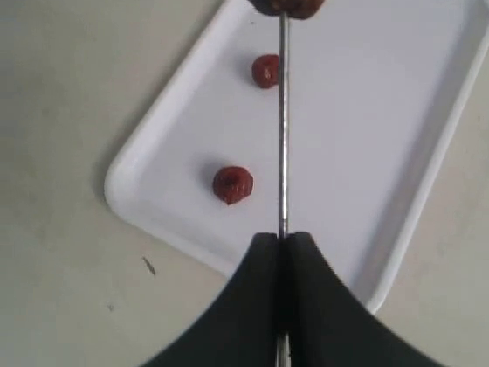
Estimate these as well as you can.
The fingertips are 13.9 cm off the tabletop.
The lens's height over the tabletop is 26.1 cm.
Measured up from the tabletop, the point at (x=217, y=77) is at 0.0 cm.
